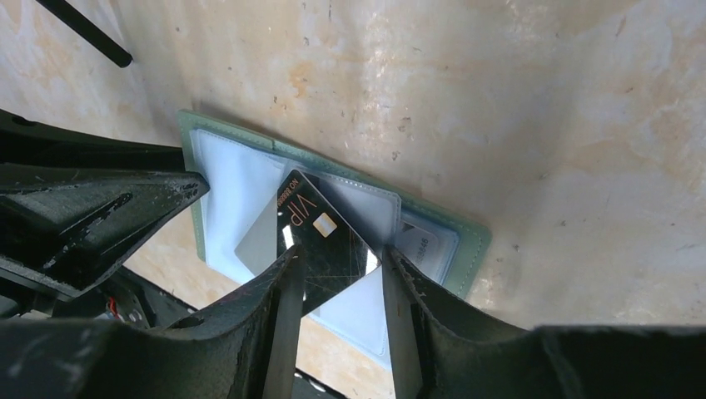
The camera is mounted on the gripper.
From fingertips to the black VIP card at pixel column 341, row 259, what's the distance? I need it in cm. 1.1 cm
